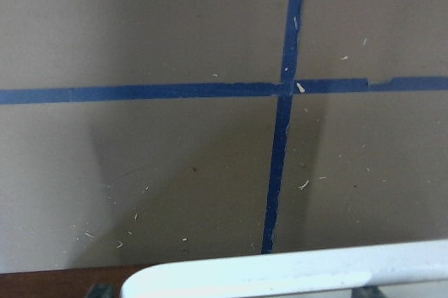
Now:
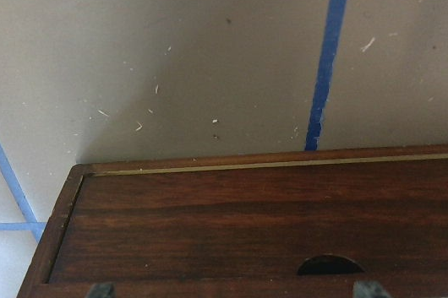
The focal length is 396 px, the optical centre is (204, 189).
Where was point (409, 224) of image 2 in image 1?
out of view
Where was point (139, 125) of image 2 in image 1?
[120, 243]
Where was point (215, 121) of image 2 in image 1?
[184, 239]
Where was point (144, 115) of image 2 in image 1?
[124, 236]
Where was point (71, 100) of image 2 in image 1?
[61, 226]
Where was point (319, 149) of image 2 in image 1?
hidden
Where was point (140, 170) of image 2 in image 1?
hidden
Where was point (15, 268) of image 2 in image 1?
out of view
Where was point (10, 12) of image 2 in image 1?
[15, 163]
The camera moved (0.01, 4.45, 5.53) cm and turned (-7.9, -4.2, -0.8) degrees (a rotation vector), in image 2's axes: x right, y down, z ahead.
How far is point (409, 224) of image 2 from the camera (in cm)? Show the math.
Same point in image 1: out of view, so can't triangulate
Depth ≈ 23.7 cm
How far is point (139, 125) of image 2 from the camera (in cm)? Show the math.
Same point in image 1: (120, 243)
Lens distortion: small
Corrected for the turn = (120, 243) rotated by (7.9, 4.2, 0.8) degrees = (150, 187)
Shift in y = 187 - 125 = 62 px
Pixels from centre = 187 - 189 = -2 px
Depth = (focal length * move down - pixels from centre * move ahead) / shift = (396 * 4.45 - (-2) * 5.53) / 62 = (1762.2 - (-11.06)) / 62 = 1773.26 / 62 = 28.6 cm
